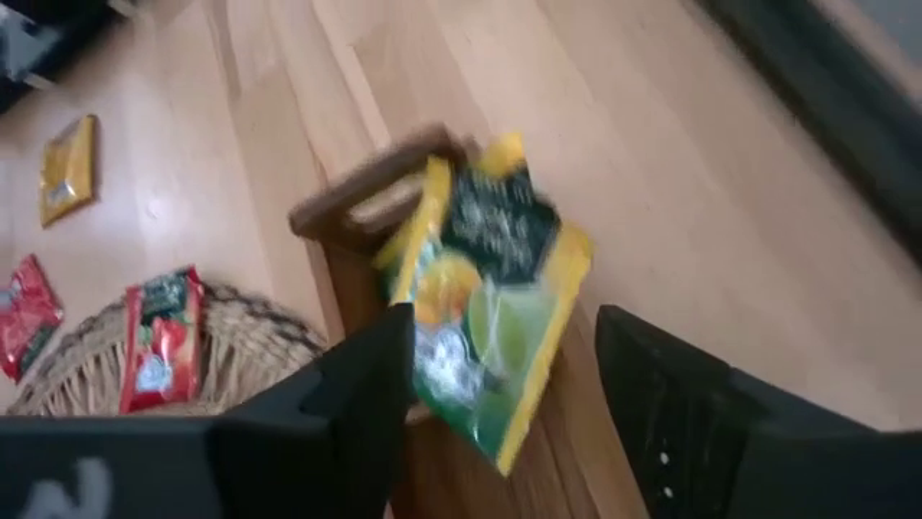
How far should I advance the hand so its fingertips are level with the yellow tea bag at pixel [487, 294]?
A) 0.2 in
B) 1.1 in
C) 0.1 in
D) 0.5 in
B
